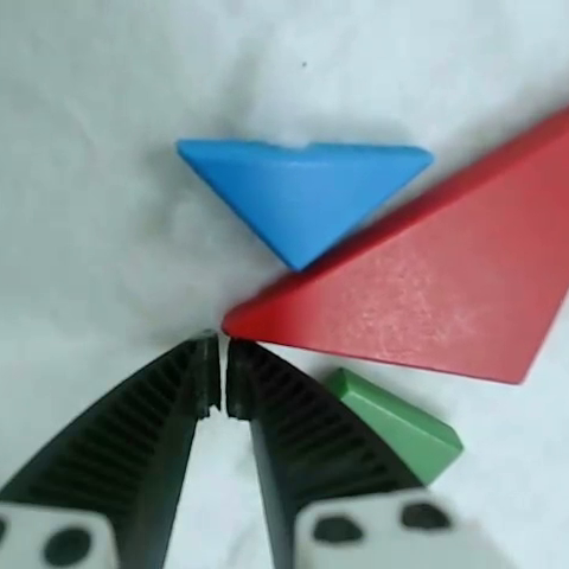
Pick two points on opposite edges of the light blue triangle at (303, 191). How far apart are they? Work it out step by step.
Physical span ≈ 2.4 cm
Edge pixels: (301, 268), (305, 146)
Span in the image = √((305 − 301)² + (268 − 146)²) = 122 px
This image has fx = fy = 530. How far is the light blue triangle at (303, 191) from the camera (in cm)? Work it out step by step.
Distance = focal length × physical span ÷ span in the image = 530 × 2.4 ÷ 122 = 10.4 cm
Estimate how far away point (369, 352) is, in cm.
11.6
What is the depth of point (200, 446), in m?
0.136
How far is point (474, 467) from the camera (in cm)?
14.1
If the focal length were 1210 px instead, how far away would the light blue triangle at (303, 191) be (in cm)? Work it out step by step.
Distance = focal length × physical span ÷ span in the image = 1210 × 2.4 ÷ 122 = 23.8 cm
